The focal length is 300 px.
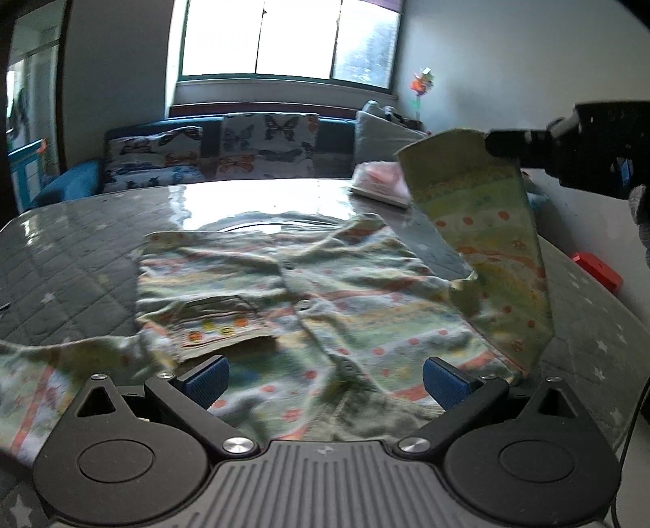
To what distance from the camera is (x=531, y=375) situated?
0.761 ft

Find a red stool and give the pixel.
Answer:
[597,270]

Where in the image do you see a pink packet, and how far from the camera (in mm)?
(378,183), 552 mm

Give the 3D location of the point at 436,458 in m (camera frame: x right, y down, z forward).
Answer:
(0.025, 0.040, 0.058)

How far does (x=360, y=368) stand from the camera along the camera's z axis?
21.2 centimetres

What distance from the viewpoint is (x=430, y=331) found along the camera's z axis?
0.27 metres

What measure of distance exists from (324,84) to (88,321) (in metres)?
2.75

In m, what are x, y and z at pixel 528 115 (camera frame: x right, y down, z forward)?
(1.278, -1.083, 1.367)

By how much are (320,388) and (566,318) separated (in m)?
0.35

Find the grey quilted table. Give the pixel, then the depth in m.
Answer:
(81, 252), 0.313 m

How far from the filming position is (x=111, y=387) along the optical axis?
0.07 metres

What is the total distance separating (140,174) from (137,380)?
160.9 cm

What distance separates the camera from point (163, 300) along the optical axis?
245mm

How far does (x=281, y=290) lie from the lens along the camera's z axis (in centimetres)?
29.5

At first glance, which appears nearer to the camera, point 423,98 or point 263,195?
point 263,195

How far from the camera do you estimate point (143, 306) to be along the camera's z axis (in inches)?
9.38

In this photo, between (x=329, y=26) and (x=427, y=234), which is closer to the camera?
(x=427, y=234)

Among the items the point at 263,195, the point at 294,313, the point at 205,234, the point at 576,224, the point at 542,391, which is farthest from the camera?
the point at 576,224

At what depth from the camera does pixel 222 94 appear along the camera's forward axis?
1.99 m

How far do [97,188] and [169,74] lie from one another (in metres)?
0.91
